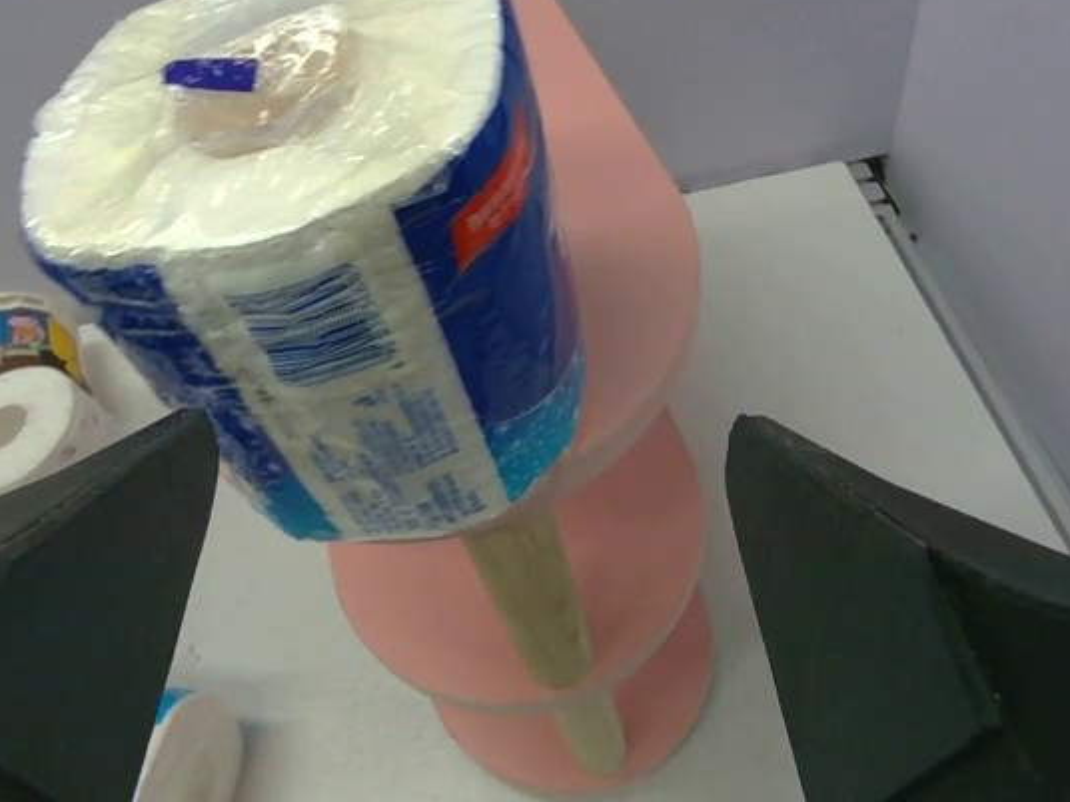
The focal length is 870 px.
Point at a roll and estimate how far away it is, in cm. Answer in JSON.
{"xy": [288, 208], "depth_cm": 13.9}
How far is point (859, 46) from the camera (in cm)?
70.3
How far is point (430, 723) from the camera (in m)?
0.546
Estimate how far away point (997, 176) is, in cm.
61.9
